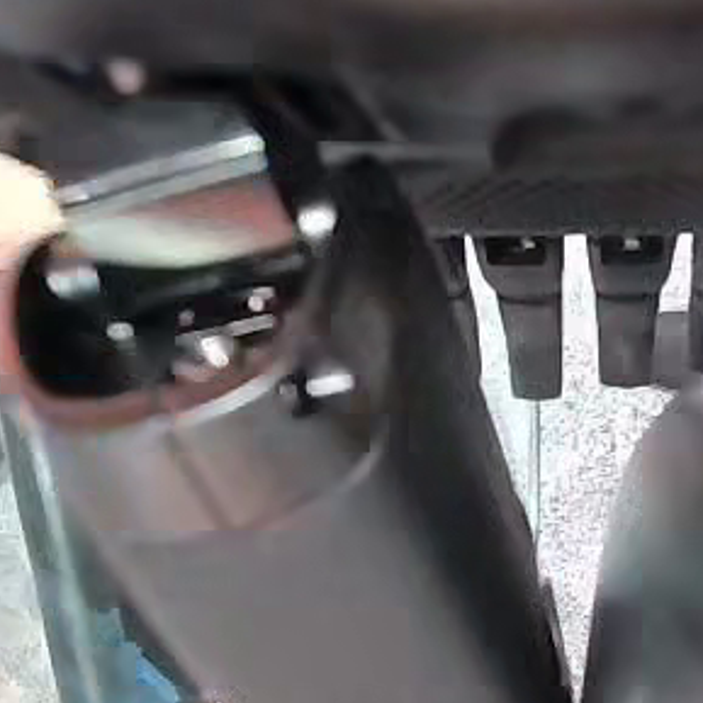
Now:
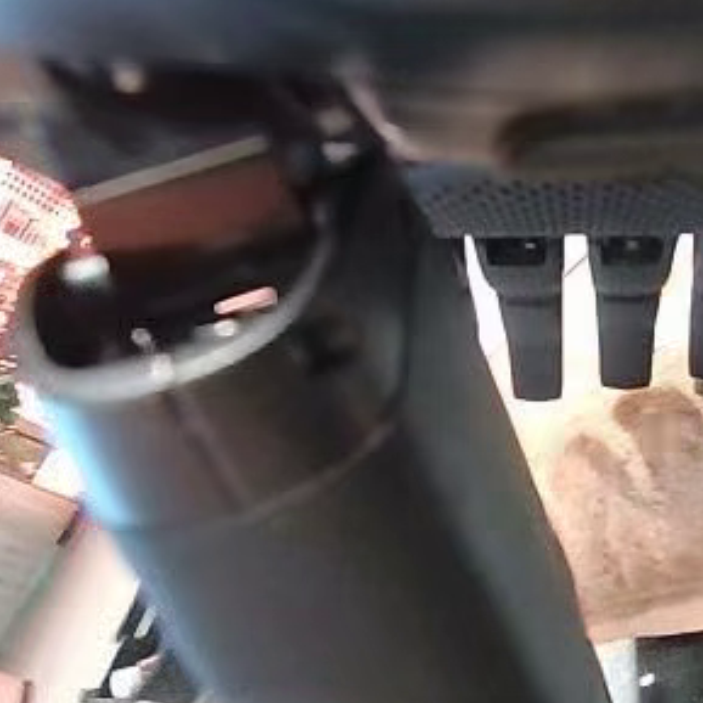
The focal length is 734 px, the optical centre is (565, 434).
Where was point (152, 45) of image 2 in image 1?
on the gripper
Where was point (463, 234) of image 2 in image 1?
on the gripper
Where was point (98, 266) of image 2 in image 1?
on the gripper
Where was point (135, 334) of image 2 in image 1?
on the gripper
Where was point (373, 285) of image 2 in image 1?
on the gripper
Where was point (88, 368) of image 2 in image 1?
on the gripper
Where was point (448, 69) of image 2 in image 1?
on the gripper
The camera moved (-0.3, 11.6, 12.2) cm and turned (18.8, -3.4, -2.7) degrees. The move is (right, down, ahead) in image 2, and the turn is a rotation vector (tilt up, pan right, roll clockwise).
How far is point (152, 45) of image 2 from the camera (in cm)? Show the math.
Match in image 1: it moves with the camera, so can't triangulate
Estimated depth ≈ 5.0 cm
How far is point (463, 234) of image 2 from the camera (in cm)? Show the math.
Match in image 1: it moves with the camera, so can't triangulate
Estimated depth ≈ 8.1 cm
